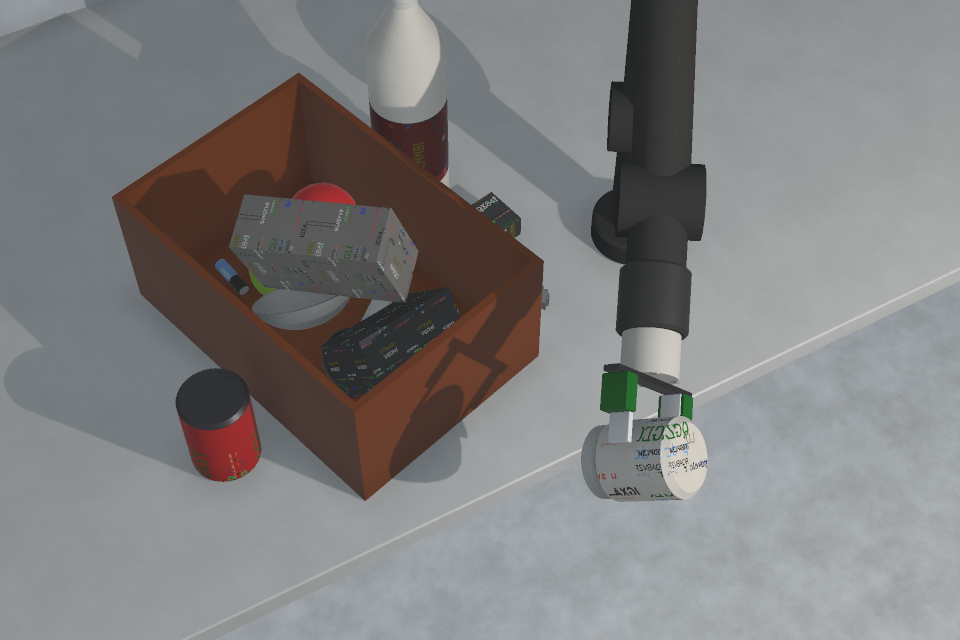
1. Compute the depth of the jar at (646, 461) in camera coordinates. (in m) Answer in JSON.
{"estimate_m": 1.36}
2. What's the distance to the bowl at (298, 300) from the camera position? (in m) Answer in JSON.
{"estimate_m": 1.67}
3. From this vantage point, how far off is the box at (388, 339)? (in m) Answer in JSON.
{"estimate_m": 1.54}
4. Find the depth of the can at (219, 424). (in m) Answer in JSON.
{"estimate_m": 1.51}
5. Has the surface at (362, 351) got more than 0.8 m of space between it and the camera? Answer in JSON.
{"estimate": true}
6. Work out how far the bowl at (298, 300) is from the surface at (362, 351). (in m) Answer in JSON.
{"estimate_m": 0.18}
